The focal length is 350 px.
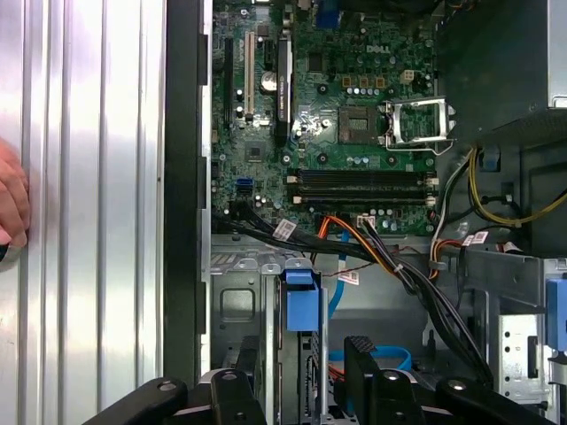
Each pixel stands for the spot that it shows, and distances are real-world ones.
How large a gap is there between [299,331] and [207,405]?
13.8 centimetres

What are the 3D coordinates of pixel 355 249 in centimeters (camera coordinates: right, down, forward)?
(6.9, 3.0, 32.5)

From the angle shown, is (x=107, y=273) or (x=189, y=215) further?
(x=107, y=273)

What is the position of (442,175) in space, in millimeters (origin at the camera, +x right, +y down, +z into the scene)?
(181, -46, 393)

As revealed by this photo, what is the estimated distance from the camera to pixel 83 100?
1.231 feet

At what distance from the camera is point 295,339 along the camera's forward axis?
23.3 centimetres

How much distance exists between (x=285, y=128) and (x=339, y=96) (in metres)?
0.108

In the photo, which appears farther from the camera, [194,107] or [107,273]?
[107,273]

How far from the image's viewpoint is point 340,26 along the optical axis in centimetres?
37.4

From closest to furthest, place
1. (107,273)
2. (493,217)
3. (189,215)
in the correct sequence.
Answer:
(189,215) → (493,217) → (107,273)

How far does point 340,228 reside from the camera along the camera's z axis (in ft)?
1.138

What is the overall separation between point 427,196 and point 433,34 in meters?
0.181

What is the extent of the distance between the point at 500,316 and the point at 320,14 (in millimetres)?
324

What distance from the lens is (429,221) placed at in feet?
1.254

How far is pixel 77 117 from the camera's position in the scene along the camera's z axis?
374mm

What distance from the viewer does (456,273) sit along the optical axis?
1.046 ft

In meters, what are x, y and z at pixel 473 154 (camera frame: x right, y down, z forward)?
(0.205, -0.066, 0.372)

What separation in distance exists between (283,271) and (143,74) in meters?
0.285

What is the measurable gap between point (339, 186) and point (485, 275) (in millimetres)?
157

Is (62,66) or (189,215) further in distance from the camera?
(62,66)

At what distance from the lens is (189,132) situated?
0.687 ft

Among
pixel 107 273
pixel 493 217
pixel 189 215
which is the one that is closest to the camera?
pixel 189 215

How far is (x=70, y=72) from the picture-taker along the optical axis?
0.375m
